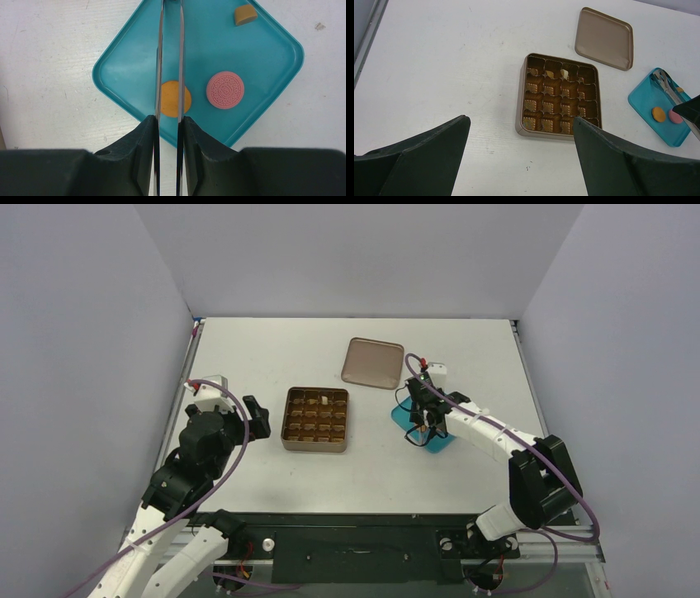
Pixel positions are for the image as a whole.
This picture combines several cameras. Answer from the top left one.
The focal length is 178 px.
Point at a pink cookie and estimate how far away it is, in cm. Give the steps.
Pixel: (225, 90)
Edges: (206, 90), (244, 90)
Apparent size = 244 - 206 = 38 px
Actual size ≈ 4.5 cm
Distance from the camera = focal length · actual size / apparent size = 178 · 4.5 / 38 = 21.1 cm
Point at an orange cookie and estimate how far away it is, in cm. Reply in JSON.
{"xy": [169, 99], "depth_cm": 20.5}
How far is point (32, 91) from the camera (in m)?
0.210
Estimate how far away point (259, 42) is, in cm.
20.7
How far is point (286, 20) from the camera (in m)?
0.205
